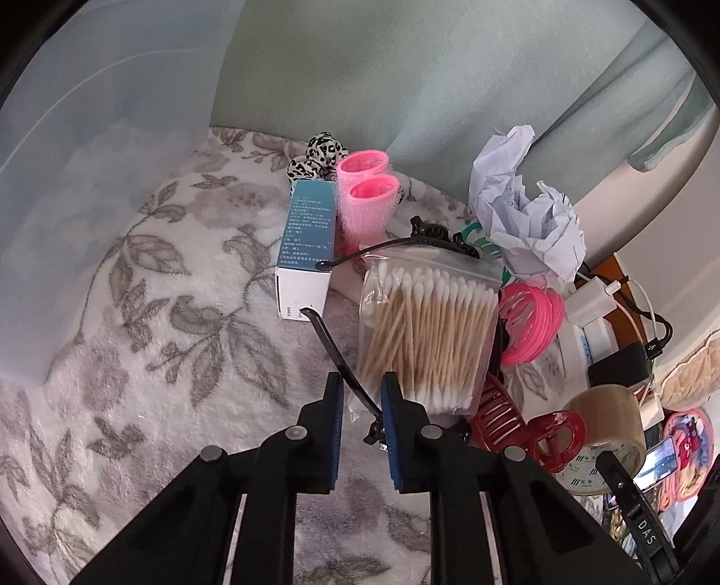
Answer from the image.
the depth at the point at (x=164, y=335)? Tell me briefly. Maybe 121 mm.
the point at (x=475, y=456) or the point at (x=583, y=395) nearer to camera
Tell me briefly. The point at (x=475, y=456) is closer.
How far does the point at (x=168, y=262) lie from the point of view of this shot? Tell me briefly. Maybe 141 mm.
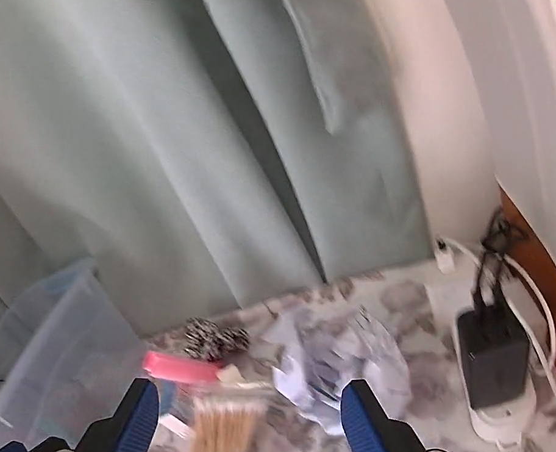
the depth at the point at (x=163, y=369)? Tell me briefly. Maybe 320 mm.
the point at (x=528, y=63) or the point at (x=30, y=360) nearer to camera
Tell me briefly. The point at (x=528, y=63) is closer.
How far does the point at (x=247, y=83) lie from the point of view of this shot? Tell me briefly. Maybe 304 mm.
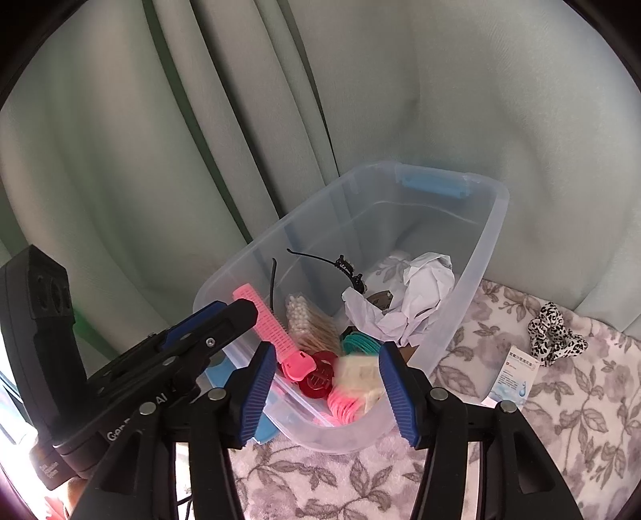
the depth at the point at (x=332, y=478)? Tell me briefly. Maybe 200 mm.
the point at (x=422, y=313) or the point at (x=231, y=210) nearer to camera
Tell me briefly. The point at (x=422, y=313) is closer.
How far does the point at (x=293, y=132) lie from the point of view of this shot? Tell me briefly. Maybe 248 mm.
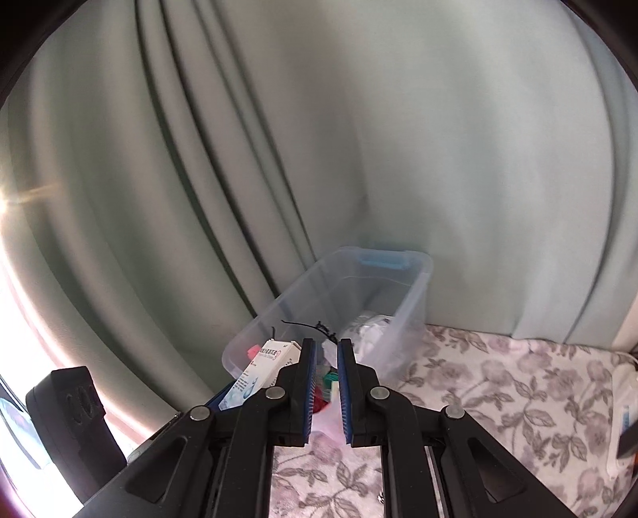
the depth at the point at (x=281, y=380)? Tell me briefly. Maybe 93 mm.
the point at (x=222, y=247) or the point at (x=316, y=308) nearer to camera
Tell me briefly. The point at (x=222, y=247) is closer.
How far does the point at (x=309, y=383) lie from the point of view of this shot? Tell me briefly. Maybe 89 mm.
